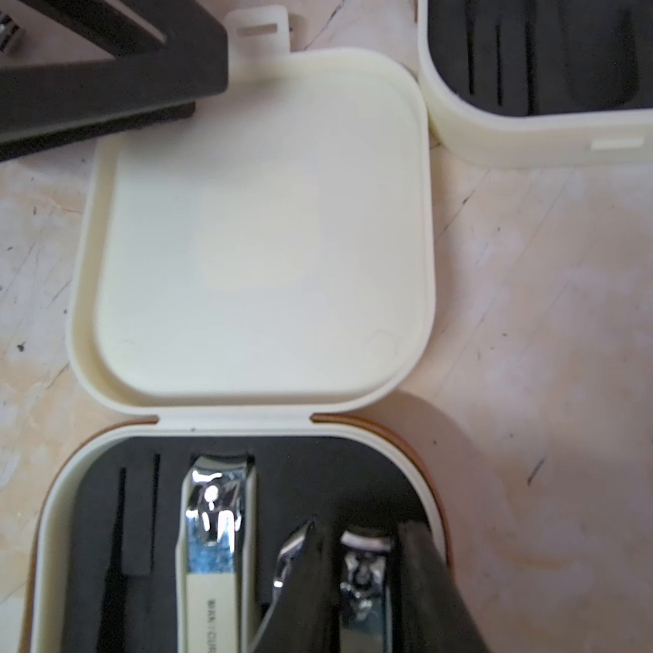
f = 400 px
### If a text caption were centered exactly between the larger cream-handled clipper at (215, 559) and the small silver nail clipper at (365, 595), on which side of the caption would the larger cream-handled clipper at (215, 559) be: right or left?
left

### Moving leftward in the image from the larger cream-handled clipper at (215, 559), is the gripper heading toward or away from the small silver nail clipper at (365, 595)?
away from

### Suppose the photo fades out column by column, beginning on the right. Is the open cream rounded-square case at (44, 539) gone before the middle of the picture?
no

